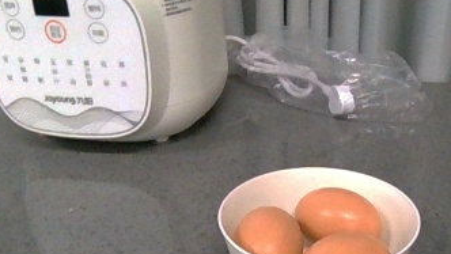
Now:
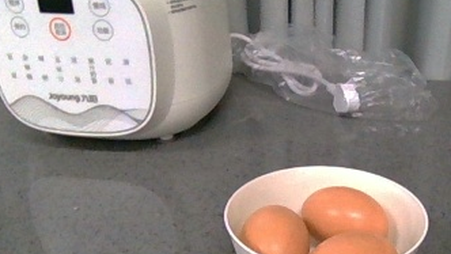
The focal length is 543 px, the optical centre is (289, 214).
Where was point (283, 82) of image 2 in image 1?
[278, 84]
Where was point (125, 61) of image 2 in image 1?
[121, 64]
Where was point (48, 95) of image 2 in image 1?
[43, 98]
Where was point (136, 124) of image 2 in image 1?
[131, 126]
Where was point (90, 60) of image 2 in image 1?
[85, 62]
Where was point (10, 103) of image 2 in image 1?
[5, 106]
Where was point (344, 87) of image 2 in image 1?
[339, 89]
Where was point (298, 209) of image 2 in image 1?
[291, 210]
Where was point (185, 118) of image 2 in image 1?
[180, 120]
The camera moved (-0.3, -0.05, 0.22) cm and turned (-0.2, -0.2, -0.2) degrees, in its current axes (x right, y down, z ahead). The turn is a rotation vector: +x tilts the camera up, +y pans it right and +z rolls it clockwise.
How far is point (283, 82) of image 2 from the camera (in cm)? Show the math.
Match in image 1: (278, 84)
Lens distortion: small
Without the rotation = (278, 84) rotated by (0.2, 0.2, 0.2) degrees = (280, 82)
Parallax in x = 280 − 283 = -3 px, too small to triangulate
Depth ≈ 66.2 cm
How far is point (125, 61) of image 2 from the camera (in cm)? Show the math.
Match in image 1: (121, 64)
Lens distortion: small
Without the rotation = (121, 64) rotated by (0.2, 0.2, 0.2) degrees = (123, 62)
Parallax in x = 123 − 125 = -2 px, too small to triangulate
Depth ≈ 44.7 cm
